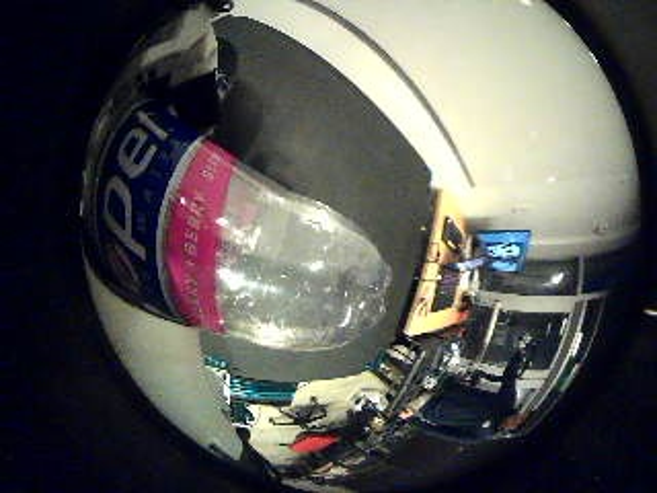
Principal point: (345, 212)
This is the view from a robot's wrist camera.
Which one is closer up, pixel (409, 305) or pixel (399, 235)? -> It's pixel (399, 235).
I'd like the distance from the camera to pixel (452, 155). (Unit: cm) -> About 55.1 cm from the camera.
Camera-wise, pixel (411, 85) or pixel (491, 183), which is closer? -> Pretty sure it's pixel (411, 85).
please estimate depth for pixel (454, 311)
(Unit: cm) -> That's 76.3 cm.
Quick one: depth of pixel (376, 146)? (Unit: cm) -> Its depth is about 45.4 cm.
Say how far pixel (454, 311) is from pixel (452, 155). (Unit: cm) -> Roughly 90.1 cm in a straight line.
Pixel (399, 235) from pixel (411, 85), distance? (Unit: cm) -> approx 47.7 cm
